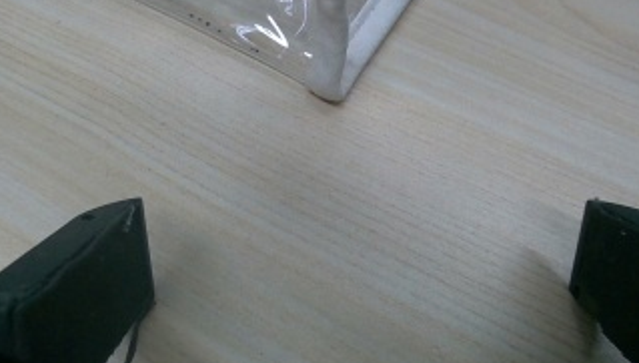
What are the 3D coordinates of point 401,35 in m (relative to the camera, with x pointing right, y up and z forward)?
(0.025, 0.044, 0.131)

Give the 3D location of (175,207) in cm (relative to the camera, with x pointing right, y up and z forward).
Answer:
(-3.5, -0.6, 10.6)

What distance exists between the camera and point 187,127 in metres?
0.12

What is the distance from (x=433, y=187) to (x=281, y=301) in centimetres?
4.6

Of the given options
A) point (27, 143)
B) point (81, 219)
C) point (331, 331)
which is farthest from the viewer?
point (27, 143)

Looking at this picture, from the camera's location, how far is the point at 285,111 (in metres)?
0.12

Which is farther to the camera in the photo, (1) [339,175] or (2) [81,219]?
(1) [339,175]

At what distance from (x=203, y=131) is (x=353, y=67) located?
4.6 cm

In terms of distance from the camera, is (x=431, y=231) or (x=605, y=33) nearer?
(x=431, y=231)

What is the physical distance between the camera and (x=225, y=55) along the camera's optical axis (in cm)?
12.8

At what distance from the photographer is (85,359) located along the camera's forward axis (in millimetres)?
63

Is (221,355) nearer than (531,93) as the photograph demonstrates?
Yes

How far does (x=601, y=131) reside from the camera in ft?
0.38

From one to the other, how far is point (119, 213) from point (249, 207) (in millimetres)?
37

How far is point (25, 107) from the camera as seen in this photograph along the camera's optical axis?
12.0 centimetres

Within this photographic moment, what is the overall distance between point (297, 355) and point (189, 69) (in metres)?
0.08

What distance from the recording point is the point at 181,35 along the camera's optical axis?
131 mm

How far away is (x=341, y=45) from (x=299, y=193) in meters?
0.04

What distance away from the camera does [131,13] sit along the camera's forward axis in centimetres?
13.6

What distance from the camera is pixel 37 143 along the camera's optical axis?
0.11 metres

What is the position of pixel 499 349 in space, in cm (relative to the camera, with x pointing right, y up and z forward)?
(3.8, -3.6, 9.1)

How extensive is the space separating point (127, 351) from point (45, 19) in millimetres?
107

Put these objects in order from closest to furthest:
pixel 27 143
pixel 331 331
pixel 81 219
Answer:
pixel 81 219
pixel 331 331
pixel 27 143
